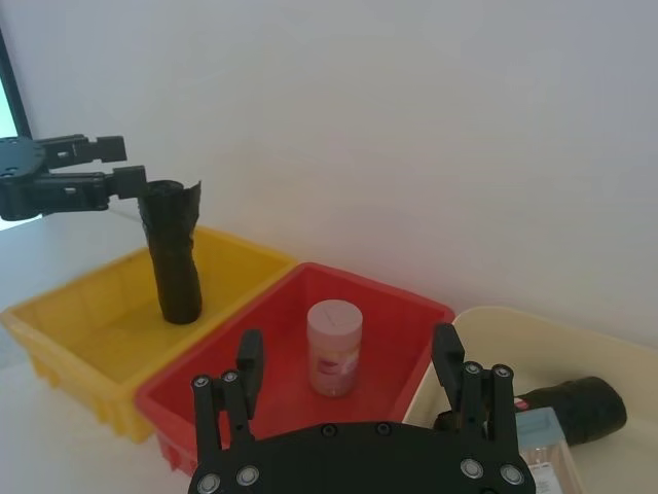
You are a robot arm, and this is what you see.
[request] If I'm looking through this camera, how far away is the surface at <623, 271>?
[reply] 368 millimetres.
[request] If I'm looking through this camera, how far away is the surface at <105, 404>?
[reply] 317 millimetres.
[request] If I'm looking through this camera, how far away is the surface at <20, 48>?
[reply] 670 millimetres.
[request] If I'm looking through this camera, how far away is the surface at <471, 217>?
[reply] 427 millimetres.
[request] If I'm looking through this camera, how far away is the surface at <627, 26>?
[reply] 297 millimetres.
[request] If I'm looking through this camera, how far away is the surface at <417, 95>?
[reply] 403 millimetres.
